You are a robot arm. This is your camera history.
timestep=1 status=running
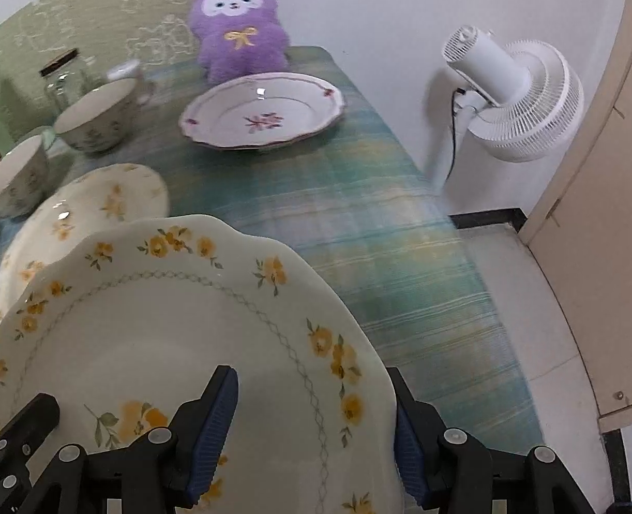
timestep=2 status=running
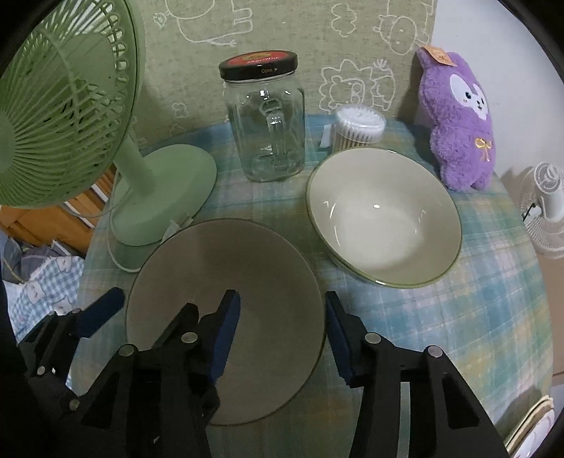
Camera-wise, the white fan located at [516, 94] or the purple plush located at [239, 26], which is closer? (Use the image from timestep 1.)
The purple plush.
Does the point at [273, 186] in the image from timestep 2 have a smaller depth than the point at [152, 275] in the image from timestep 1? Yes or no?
No.
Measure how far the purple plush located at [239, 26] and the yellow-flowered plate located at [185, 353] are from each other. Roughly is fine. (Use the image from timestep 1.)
About 0.44 m.
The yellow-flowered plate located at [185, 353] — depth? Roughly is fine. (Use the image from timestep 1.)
About 0.13 m.
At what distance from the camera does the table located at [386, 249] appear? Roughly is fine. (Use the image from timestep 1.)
About 0.23 m.
